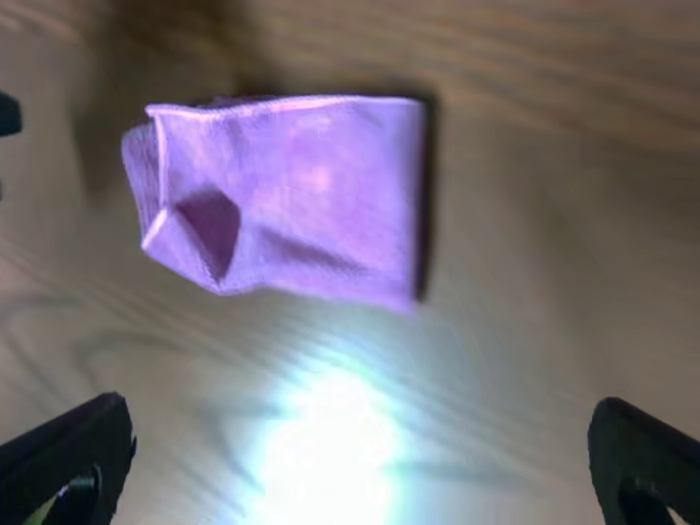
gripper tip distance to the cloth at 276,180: 0.189 m.
